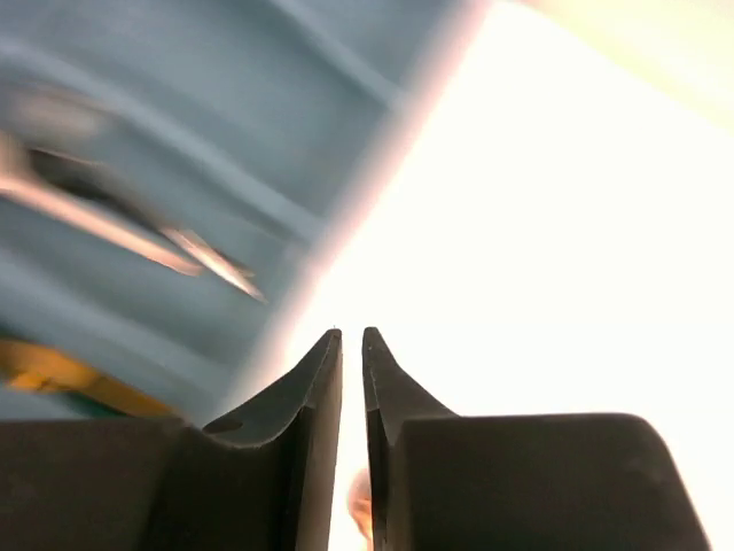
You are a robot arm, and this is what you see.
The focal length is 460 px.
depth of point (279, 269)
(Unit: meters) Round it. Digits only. 0.35
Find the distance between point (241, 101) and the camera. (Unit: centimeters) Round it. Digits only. 35
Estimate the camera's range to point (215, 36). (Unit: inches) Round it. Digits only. 14
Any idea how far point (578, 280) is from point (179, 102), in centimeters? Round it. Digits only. 35
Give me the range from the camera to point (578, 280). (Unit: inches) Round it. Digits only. 15
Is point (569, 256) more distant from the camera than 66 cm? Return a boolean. False
